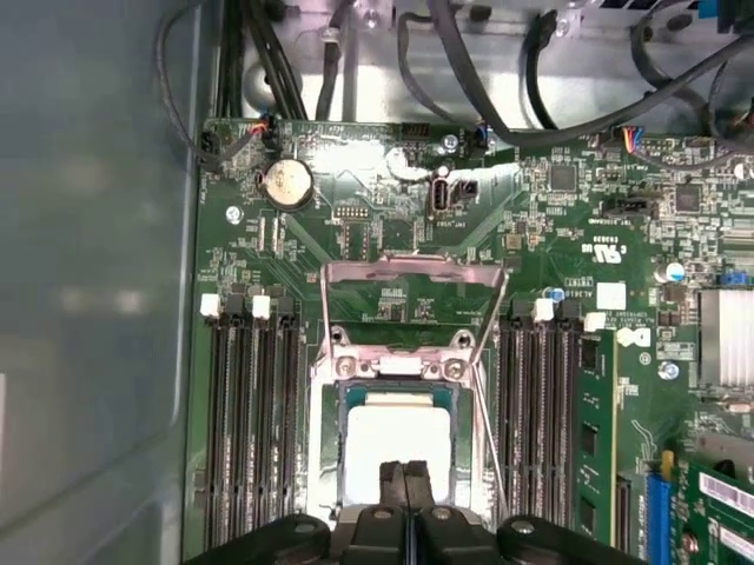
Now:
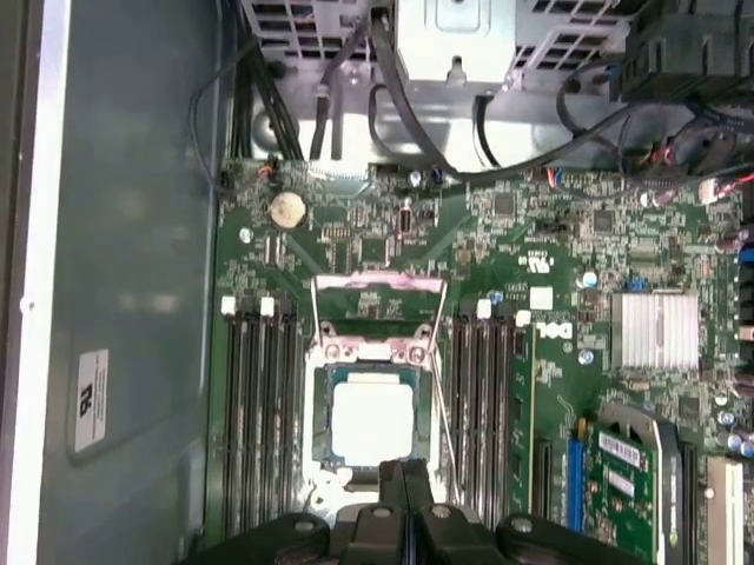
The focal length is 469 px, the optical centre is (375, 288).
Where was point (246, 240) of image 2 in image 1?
[235, 222]
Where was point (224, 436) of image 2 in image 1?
[206, 473]
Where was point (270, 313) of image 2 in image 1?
[265, 315]
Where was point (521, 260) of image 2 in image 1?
[585, 248]
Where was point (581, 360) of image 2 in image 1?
[662, 375]
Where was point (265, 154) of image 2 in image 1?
[260, 114]
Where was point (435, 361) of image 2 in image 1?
[478, 377]
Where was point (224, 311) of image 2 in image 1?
[205, 312]
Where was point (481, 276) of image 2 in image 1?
[534, 267]
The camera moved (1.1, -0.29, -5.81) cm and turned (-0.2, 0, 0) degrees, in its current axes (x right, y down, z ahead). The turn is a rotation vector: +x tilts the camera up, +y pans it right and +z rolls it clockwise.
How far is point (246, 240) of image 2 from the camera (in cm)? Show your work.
Match in image 1: (235, 222)
Lens distortion: small
Corrected for the turn = (235, 222) rotated by (0.2, 0, 0) degrees = (235, 220)
Shift in y = 220 − 240 = -20 px
Pixels from centre = 220 − 288 = -68 px
Depth = (focal length × move down − pixels from centre × move ahead) ÷ shift = (469 × (-0.29) − (-68) × (-5.81)) ÷ (-20) = (-136.01 − 395.08) ÷ (-20) = -531.09 ÷ (-20) = 26.6 cm
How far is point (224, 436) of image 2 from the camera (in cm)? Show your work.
Match in image 1: (206, 473)
Lens distortion: small
Corrected for the turn = (206, 473) rotated by (0.2, 0, 0) degrees = (206, 471)
Shift in y = 471 − 436 = 35 px
Pixels from centre = 471 − 288 = 183 px
Depth = (focal length × move down − pixels from centre × move ahead) ÷ shift = (469 × (-0.29) − 183 × (-5.81)) ÷ 35 = (-136.01 − (-1063.23)) ÷ 35 = 927.22 ÷ 35 = 26.5 cm
